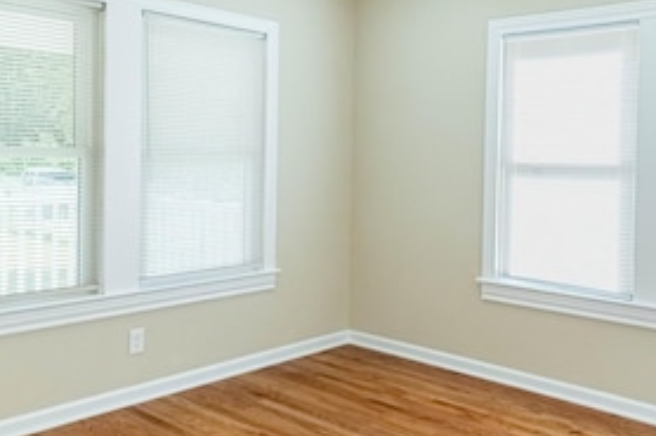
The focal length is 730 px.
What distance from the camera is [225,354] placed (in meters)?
4.68

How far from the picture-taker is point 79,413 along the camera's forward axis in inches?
156

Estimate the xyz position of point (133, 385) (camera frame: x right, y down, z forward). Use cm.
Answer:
(-108, 95, 422)

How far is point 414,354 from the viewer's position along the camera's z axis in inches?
196

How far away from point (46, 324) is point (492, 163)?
2.70 meters

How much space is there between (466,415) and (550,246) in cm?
114

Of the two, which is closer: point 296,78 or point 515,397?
point 515,397

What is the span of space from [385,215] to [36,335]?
2.39 m

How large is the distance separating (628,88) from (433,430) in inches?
84.1

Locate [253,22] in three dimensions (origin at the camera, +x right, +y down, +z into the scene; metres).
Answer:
(-0.45, -1.24, 4.67)

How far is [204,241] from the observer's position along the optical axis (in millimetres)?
4574

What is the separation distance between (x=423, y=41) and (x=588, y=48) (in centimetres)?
120

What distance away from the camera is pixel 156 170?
4288 millimetres

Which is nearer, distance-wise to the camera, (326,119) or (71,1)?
(71,1)

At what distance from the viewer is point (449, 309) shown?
15.7 feet

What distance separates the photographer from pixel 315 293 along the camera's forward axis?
5221 mm

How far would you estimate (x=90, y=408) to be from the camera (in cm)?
402

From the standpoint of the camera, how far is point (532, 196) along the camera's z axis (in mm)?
4370

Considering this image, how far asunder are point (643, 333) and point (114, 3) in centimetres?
334

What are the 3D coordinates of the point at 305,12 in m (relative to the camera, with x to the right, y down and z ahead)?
(-0.13, -1.40, 5.01)

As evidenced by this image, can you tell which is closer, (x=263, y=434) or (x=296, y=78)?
(x=263, y=434)
